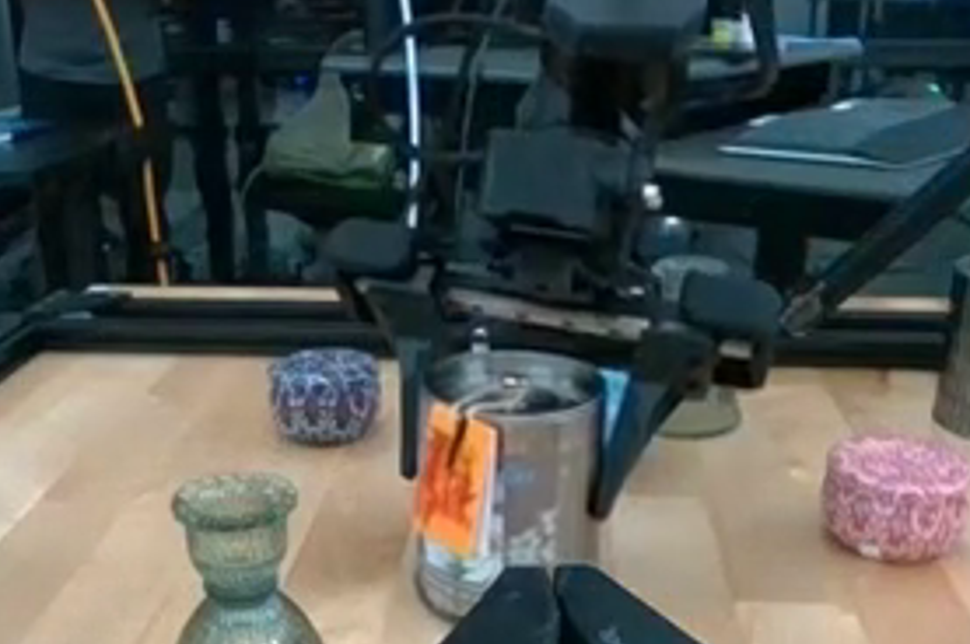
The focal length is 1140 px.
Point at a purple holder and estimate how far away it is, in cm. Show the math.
Location: (323, 376)
Opposite edges: (271, 397), (376, 397)
Size in pixels = 376 - 271 = 105 px
Physical size ~ 5.8 cm
Depth = focal length * physical size / size in pixels = 1140 * 5.8 / 105 = 63.0 cm
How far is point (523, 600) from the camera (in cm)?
9.5
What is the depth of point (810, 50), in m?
1.53
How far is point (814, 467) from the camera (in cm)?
60.9
